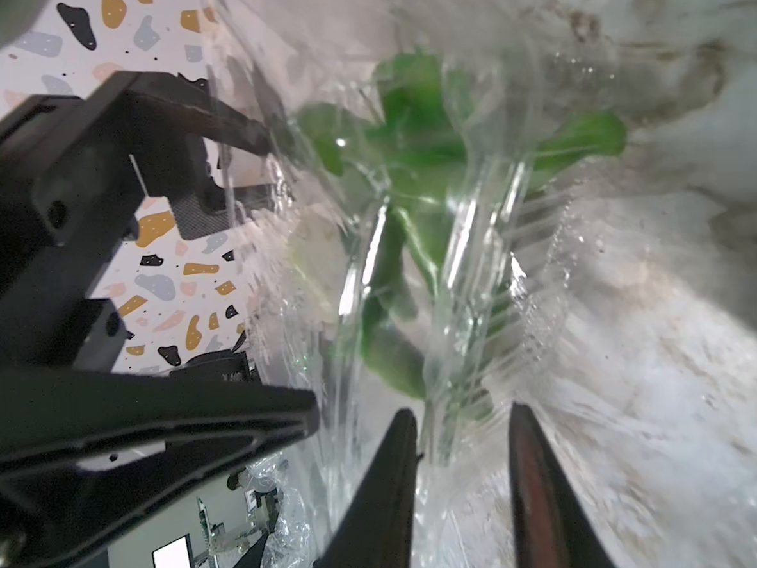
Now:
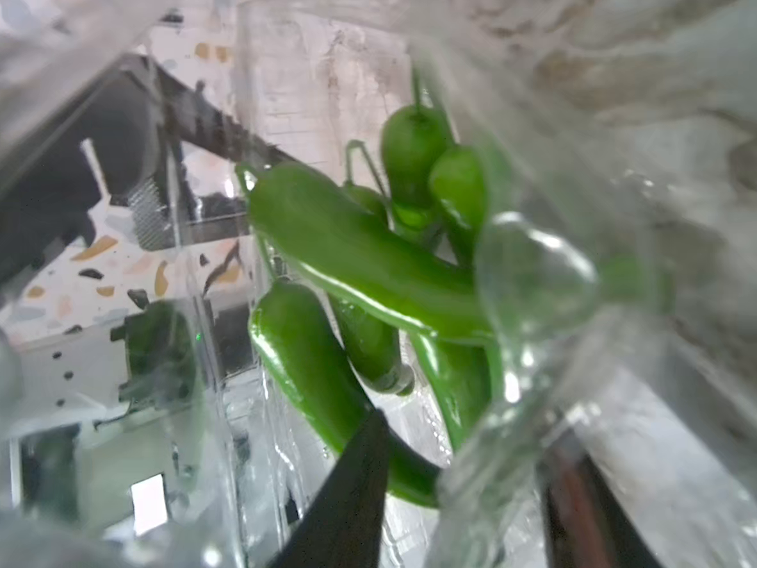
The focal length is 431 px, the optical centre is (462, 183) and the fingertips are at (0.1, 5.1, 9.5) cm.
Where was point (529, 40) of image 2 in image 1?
[546, 120]
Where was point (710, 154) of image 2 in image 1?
[696, 221]
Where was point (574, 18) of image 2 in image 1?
[580, 107]
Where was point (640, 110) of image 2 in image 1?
[639, 184]
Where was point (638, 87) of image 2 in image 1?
[636, 166]
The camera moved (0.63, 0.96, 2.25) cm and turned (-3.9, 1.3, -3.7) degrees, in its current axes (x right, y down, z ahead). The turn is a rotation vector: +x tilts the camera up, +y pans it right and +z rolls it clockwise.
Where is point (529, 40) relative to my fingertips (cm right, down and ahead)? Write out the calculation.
Same point in image 1: (546, 120)
Lens distortion: small, but non-square pixels can throw off triangulation
Depth by eye ≈ 11.3 cm
Right of the camera ≈ 1.7 cm
Down from the camera ≈ -3.5 cm
From the fingertips = (right, down, depth) - fingertips = (1.7, -3.5, 11.3) - (0.1, 5.1, 9.5) = (1.6, -8.6, 1.8) cm
Between the fingers? no
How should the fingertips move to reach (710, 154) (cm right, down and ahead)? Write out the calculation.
Same point in image 1: (696, 221)
Lens distortion: small, but non-square pixels can throw off triangulation
Depth by eye ≈ 7.9 cm
Right of the camera = (x - centre x) * depth / focal length = (710 - 462) * 7.9 / 431 = 4.5 cm
Down from the camera = (y - centre y) * depth / focal length = (154 - 183) * 7.9 / 431 = -0.5 cm
From the fingertips = (right, down, depth) - fingertips = (4.5, -0.5, 7.9) - (0.1, 5.1, 9.5) = (4.4, -5.6, -1.6) cm
Between the fingers? no
